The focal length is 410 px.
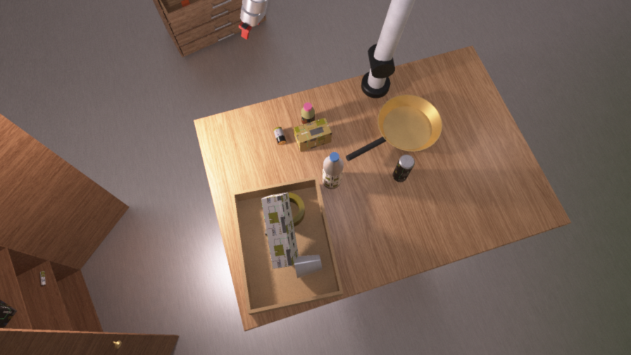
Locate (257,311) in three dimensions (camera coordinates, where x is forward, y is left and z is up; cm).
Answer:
(126.8, 17.8, -41.0)

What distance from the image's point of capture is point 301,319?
2.206 meters

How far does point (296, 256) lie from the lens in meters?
1.329

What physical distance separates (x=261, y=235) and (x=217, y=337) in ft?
3.393

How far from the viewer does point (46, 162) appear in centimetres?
170.9

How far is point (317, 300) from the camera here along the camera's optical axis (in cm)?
132.7

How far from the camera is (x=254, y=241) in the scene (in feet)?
4.658

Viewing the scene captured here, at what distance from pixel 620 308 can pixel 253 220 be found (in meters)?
2.097

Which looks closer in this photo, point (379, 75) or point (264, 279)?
point (264, 279)

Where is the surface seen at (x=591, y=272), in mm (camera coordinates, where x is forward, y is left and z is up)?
(2303, -1532, -526)

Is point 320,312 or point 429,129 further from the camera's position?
point 320,312

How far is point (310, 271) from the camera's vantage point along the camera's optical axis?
1332 millimetres

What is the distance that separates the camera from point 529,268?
2.309m

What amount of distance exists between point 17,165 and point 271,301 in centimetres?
112.4

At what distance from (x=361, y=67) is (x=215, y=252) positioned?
1.527 m

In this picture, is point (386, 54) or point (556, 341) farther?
point (556, 341)

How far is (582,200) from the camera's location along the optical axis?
2.457m
